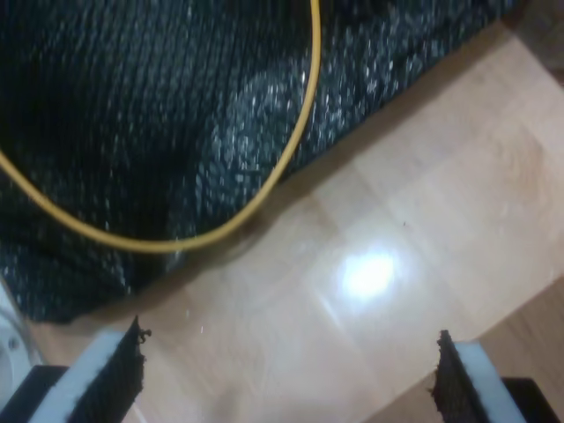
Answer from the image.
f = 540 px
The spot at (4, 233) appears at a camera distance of 39.1 cm.
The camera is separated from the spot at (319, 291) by 43.4 cm.
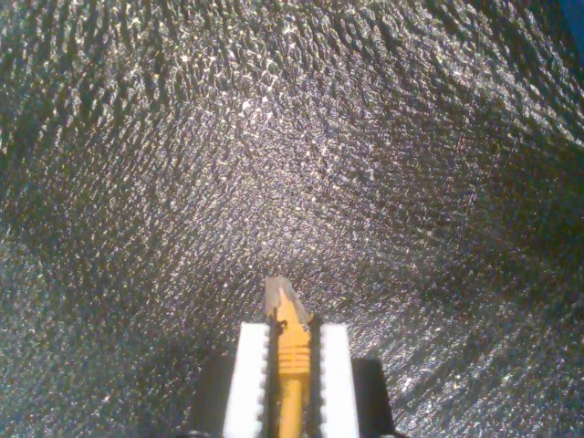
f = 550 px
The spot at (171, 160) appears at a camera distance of 38.5 cm.
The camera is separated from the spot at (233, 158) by 38.6 cm.
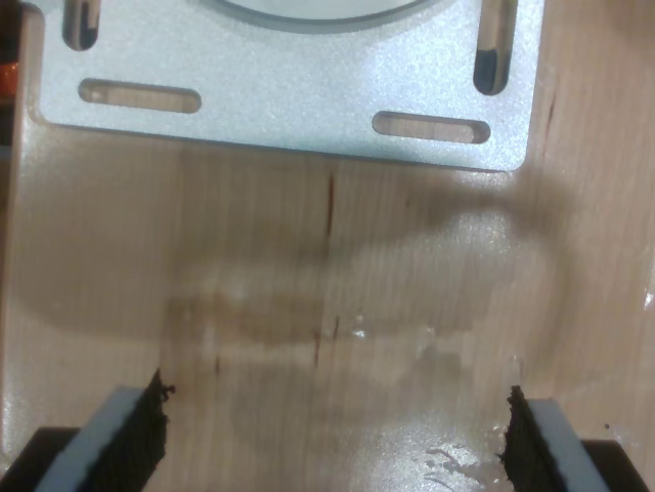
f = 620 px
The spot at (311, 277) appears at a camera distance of 17.5 cm.
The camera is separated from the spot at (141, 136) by 16.9 cm.
